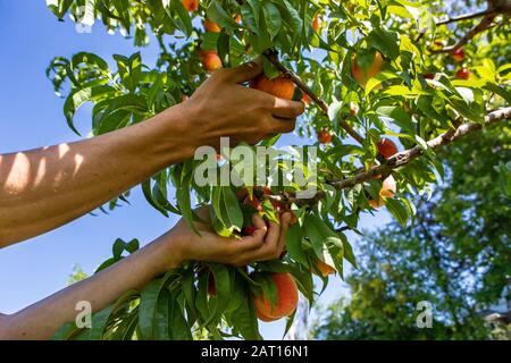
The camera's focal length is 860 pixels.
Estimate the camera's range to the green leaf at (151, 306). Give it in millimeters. ~1112 millimeters
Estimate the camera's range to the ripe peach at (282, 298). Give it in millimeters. ~1220 millimeters
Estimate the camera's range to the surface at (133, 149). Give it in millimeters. ~1140 millimeters
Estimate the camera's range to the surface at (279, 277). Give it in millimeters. ~1232 millimeters
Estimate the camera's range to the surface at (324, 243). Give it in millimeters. ~1191 millimeters
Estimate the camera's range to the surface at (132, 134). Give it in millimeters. ~1138 millimeters
